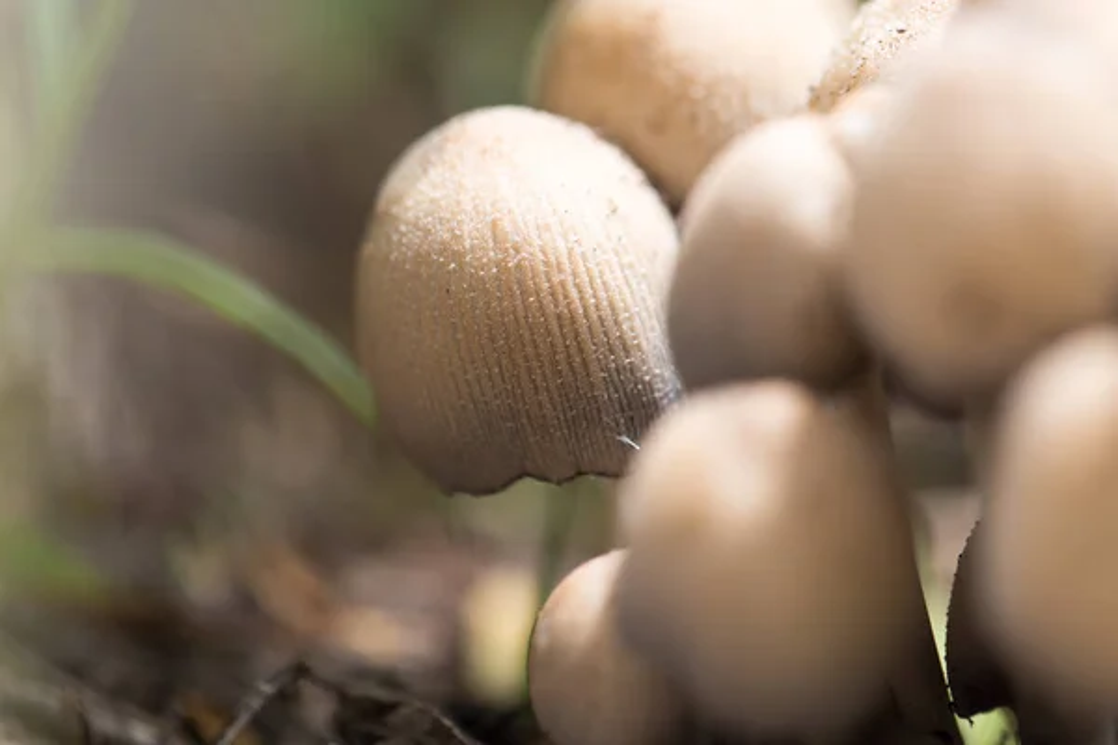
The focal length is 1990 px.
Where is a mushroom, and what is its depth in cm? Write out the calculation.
Location: (515, 300)
Edge pixels: (511, 107), (518, 475)
Size in the image = √((518 − 511)² + (475 − 107)²) = 368 px
Real size ≈ 2.3 cm
Depth = focal length × real size ÷ size in the image = 1990 × 2.3 ÷ 368 = 12.4 cm
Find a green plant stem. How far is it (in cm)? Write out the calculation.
Location: (205, 291)
Edge pixels: (45, 231), (369, 392)
Size in the image = √((369 − 45)² + (392 − 231)²) = 362 px
Real size ≈ 2.6 cm
Depth = focal length × real size ÷ size in the image = 1990 × 2.6 ÷ 362 = 14.3 cm
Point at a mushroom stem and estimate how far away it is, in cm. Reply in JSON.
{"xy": [556, 535], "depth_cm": 14.7}
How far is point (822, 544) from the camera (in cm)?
9.4
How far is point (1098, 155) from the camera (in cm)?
9.2
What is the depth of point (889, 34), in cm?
11.5
